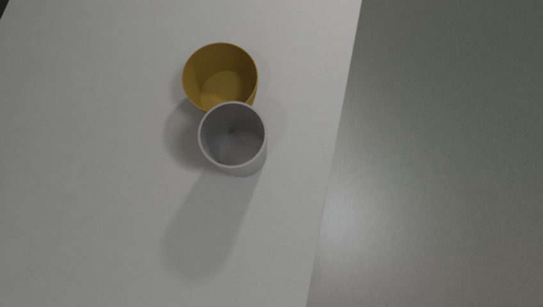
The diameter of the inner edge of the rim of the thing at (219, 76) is 121 mm.
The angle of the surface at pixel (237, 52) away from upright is 5°.
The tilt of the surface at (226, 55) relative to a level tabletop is 83°.
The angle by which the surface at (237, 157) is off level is 0°.
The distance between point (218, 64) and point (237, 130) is 128 mm.
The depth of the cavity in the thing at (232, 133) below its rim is 131 mm.
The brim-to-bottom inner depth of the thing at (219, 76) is 77 mm.
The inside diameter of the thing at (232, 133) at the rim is 87 mm.
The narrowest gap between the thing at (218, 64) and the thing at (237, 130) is 6 mm.
